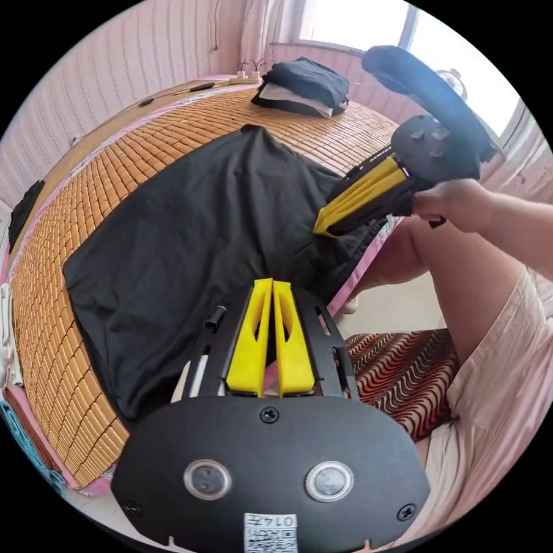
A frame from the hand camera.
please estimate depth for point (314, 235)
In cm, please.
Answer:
24.5 centimetres
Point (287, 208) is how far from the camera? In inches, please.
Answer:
10.1 inches
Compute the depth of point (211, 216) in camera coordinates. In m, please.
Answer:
0.237 metres
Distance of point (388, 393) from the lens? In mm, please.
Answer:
264 millimetres
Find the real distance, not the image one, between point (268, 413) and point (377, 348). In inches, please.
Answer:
22.2 inches
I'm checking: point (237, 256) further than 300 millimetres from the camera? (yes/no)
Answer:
No
